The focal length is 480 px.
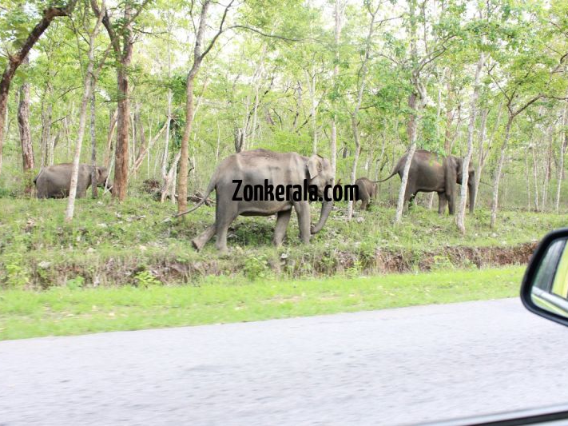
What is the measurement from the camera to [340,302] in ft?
23.8

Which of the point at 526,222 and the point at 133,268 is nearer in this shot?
the point at 133,268

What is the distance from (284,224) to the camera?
1390cm

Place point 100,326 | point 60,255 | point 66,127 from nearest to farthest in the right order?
1. point 100,326
2. point 60,255
3. point 66,127

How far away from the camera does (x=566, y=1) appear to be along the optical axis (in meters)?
15.3

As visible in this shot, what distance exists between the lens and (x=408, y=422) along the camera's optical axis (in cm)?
266

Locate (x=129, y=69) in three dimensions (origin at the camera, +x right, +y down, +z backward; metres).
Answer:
(-4.58, -4.25, -14.52)

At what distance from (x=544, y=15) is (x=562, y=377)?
1549 cm

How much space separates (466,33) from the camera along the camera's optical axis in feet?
46.0

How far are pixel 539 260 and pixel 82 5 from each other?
15.5m

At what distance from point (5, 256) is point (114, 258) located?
84.4 inches

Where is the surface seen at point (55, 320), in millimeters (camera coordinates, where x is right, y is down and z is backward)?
(-2739, 1294, -5877)

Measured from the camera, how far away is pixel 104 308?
668 cm

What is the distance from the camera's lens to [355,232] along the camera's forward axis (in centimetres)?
1533

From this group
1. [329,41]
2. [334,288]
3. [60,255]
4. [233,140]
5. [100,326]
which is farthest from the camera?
[233,140]

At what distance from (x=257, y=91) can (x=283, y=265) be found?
16115 millimetres

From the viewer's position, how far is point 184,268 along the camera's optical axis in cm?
1112

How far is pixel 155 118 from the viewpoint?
103 ft

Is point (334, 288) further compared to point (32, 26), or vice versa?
point (32, 26)

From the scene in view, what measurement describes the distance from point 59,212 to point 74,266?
5537 millimetres

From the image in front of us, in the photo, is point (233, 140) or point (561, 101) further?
point (233, 140)

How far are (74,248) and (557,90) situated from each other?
58.5ft

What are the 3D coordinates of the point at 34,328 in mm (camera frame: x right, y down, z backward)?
(-2749, 1270, -5412)
